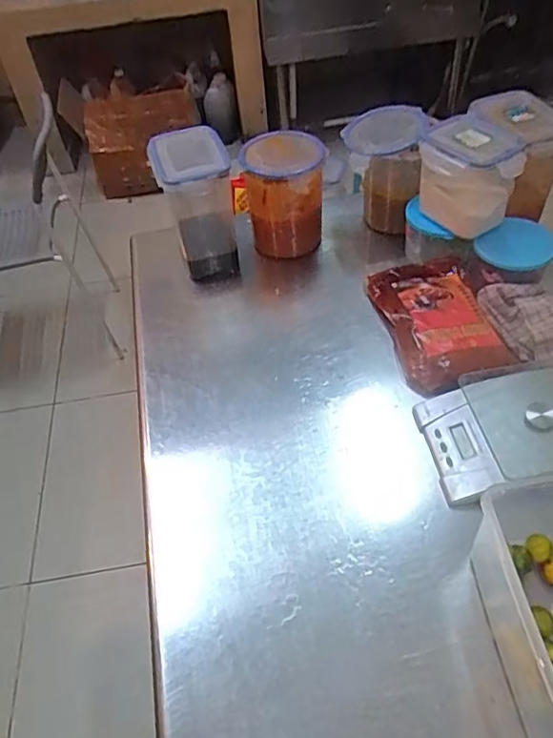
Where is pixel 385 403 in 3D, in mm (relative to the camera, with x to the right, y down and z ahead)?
(140, 45, 749)

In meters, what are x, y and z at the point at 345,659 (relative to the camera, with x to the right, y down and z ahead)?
(0.067, 0.280, 0.563)

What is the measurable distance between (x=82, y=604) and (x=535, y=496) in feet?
3.99

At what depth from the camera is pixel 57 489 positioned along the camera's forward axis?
1.89 m

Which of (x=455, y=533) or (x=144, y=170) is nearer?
(x=455, y=533)

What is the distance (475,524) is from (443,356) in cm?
22.3

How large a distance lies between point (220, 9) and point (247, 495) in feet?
8.12

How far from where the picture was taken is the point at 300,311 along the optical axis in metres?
0.89

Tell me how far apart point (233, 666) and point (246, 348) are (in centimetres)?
43.2

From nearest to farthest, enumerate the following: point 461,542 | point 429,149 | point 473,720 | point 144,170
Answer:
point 473,720 < point 461,542 < point 429,149 < point 144,170

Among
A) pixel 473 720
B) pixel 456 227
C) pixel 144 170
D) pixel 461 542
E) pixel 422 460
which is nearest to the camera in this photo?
pixel 473 720

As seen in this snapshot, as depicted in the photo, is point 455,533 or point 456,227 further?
point 456,227

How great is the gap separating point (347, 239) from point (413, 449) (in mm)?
416

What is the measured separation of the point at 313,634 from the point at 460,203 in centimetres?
60.5

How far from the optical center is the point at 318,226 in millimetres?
939

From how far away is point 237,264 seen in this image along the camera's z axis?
0.94 metres

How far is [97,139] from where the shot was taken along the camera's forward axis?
234.0 cm

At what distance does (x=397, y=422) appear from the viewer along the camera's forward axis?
73.1cm

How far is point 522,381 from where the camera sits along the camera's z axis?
0.71 metres

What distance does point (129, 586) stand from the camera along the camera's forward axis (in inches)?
58.24

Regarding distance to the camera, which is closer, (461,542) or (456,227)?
(461,542)

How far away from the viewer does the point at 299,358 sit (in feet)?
2.69

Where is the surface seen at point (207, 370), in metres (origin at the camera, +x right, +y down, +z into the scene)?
(-0.099, 0.002, 0.834)
